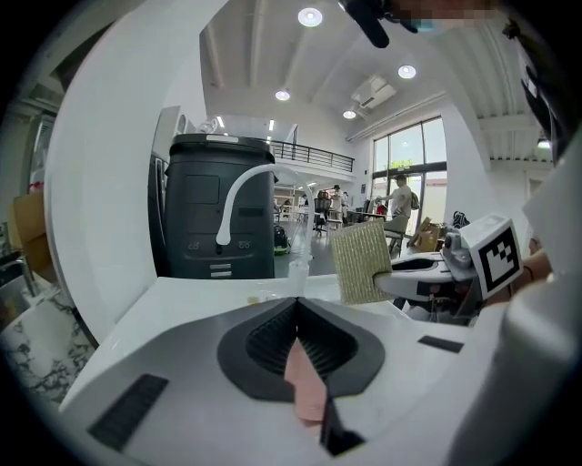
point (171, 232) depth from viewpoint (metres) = 0.510
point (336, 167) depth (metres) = 6.570
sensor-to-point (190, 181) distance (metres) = 0.499
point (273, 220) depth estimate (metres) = 0.741
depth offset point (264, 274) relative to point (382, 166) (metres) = -4.751
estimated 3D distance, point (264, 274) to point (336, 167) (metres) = 7.218
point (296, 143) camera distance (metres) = 5.725
